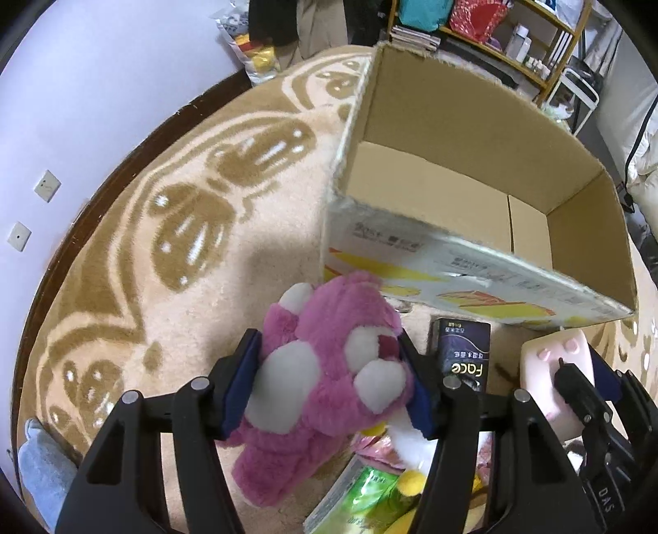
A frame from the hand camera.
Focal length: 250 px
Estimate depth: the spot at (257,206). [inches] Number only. 7.6
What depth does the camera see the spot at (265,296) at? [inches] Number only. 6.6
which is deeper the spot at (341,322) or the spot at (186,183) spot at (186,183)
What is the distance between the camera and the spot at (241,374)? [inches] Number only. 3.2
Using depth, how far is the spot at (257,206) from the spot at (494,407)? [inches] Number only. 7.8
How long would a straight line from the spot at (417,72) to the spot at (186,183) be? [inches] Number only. 8.5
